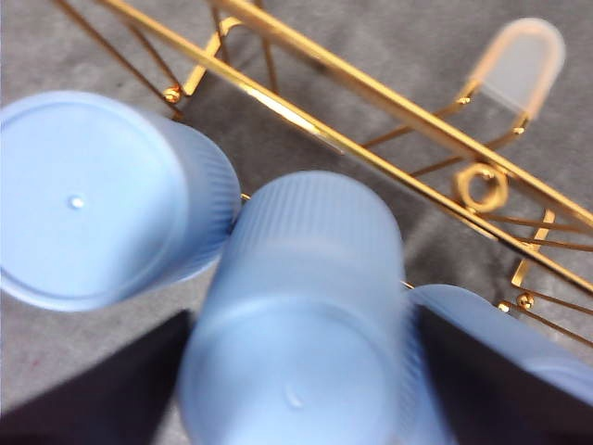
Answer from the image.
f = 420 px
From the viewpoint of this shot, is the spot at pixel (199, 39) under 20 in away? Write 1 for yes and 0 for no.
1
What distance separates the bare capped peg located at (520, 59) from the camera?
The distance from the camera to the bare capped peg located at (520, 59) is 4.4 in.
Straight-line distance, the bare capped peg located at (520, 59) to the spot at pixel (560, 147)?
Measured point to point, the bare capped peg located at (520, 59) and the spot at pixel (560, 147) are 7.0 in apart.
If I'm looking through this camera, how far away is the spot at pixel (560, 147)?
By my estimate, the spot at pixel (560, 147) is 10.1 in from the camera.
